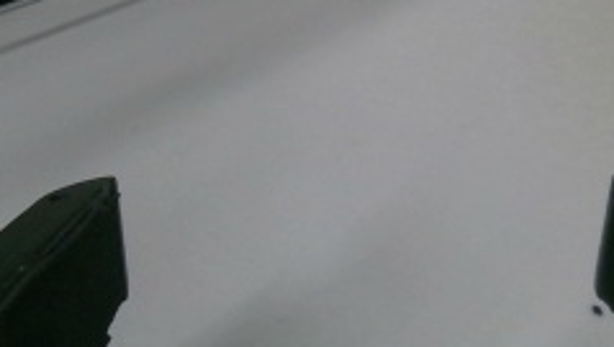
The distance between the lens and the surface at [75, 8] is 8 inches.
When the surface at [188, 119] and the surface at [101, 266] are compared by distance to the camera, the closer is the surface at [101, 266].
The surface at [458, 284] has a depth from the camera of 6 inches.
